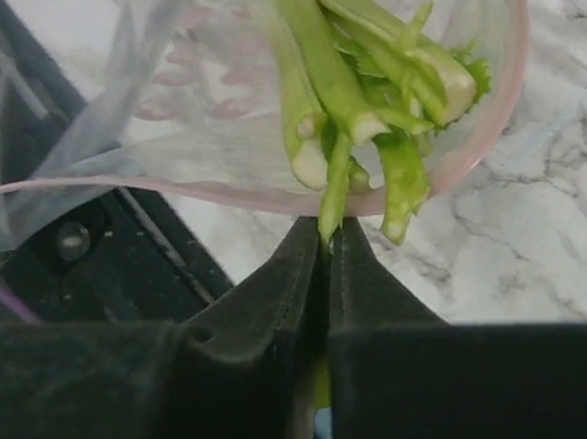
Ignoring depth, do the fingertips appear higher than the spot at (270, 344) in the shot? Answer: yes
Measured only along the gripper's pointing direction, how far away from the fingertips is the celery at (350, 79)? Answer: 4.0cm
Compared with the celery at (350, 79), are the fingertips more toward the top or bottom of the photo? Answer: bottom
